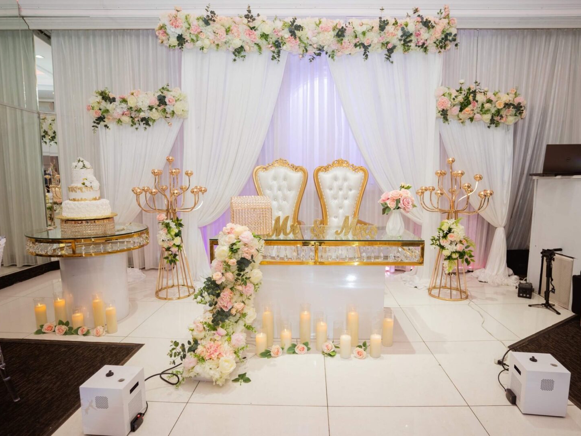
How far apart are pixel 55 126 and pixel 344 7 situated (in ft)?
13.7

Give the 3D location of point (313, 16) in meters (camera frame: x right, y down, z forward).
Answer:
(0.29, -2.48, 4.48)

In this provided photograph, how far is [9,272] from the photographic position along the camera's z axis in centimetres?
473

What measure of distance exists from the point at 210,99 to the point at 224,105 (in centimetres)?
19

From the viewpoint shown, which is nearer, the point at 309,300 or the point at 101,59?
the point at 309,300

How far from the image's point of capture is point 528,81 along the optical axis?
487cm

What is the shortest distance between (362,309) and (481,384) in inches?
37.4

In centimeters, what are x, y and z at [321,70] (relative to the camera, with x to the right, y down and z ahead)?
(41, -195, 482)

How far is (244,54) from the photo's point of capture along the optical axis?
179 inches

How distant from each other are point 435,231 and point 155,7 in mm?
4438

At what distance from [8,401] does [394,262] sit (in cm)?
268

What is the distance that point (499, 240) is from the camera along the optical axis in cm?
463

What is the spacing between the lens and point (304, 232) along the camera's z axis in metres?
3.06

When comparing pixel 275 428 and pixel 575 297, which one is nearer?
pixel 275 428

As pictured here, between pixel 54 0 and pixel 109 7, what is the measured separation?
69 cm

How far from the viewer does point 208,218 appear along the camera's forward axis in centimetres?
475

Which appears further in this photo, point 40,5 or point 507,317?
point 40,5

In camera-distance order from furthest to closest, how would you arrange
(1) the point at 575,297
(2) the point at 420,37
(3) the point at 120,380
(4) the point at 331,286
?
(2) the point at 420,37, (1) the point at 575,297, (4) the point at 331,286, (3) the point at 120,380

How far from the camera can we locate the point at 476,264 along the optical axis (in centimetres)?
512

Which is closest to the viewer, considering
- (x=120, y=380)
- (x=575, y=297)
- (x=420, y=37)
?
(x=120, y=380)

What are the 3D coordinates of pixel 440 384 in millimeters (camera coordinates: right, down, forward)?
(987, 1095, 2388)

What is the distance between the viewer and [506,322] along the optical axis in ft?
11.1

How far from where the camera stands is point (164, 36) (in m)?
4.36
